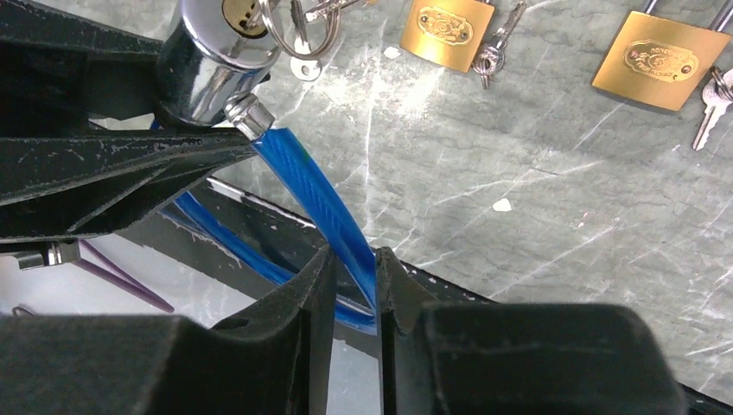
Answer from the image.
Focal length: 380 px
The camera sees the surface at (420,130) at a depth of 215 millimeters.
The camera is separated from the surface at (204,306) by 403 millimeters.
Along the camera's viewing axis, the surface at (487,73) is 185 millimeters out.
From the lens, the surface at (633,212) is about 195 millimeters away.
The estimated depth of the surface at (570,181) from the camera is 199 millimeters.
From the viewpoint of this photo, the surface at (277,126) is 250 millimeters away.
